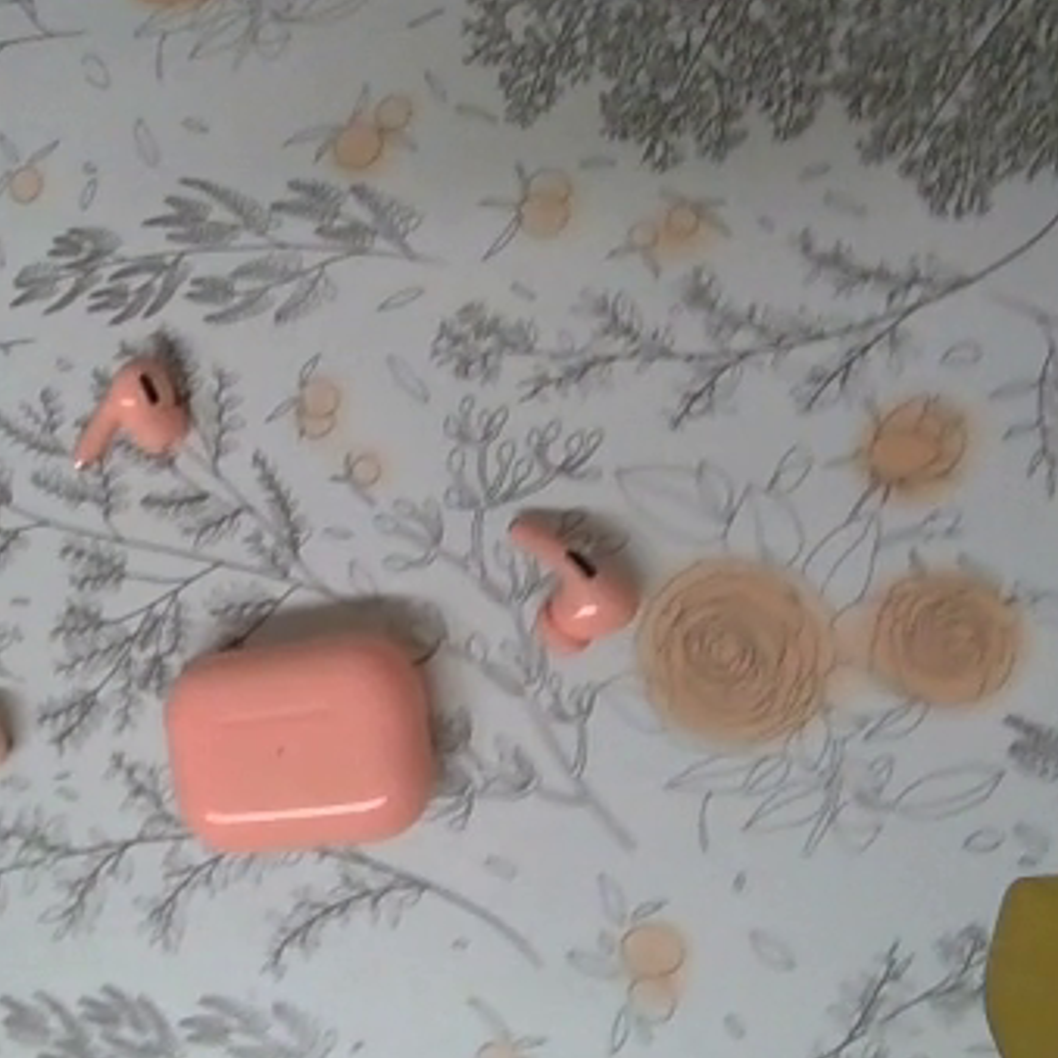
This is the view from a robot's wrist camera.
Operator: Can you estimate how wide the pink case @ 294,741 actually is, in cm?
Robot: About 5.7 cm.
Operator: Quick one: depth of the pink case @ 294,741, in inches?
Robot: About 10.3 in.
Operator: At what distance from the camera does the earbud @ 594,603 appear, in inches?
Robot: About 9.9 in.
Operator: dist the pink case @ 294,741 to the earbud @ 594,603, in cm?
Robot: About 7.0 cm.
